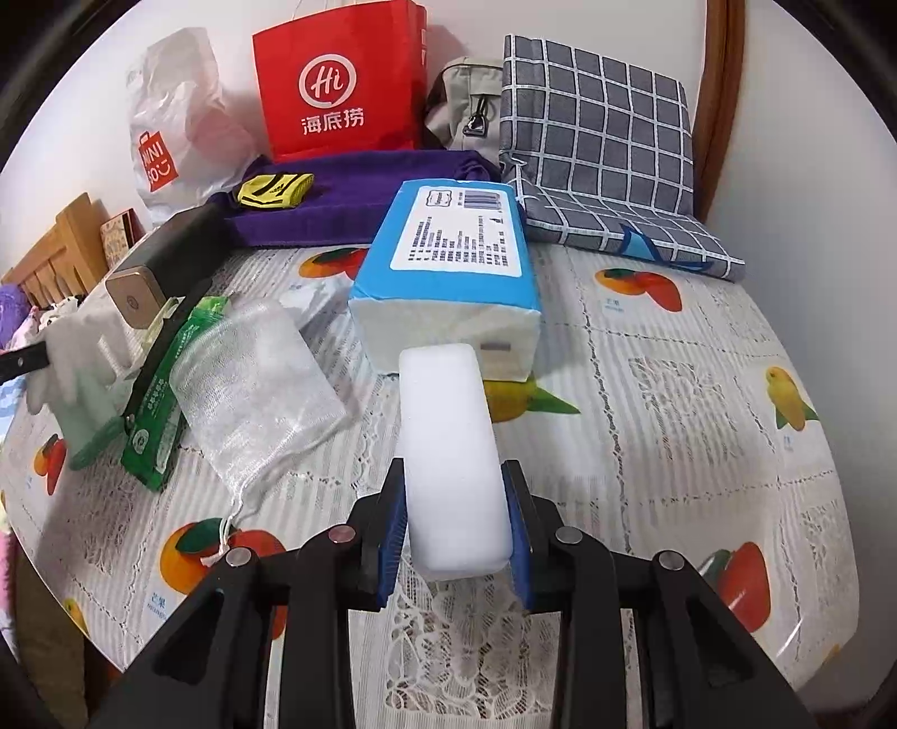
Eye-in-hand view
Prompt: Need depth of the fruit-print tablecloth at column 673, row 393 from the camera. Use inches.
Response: ~7.3 in

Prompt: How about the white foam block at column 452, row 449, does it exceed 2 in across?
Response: No

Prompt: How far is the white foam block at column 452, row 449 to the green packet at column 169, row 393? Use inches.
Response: ~7.5 in

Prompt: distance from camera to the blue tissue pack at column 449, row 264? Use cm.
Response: ~16.2 cm

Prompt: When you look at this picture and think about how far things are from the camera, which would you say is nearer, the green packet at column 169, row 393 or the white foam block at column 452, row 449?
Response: The white foam block

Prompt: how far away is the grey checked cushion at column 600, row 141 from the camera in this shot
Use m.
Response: ~0.316 m

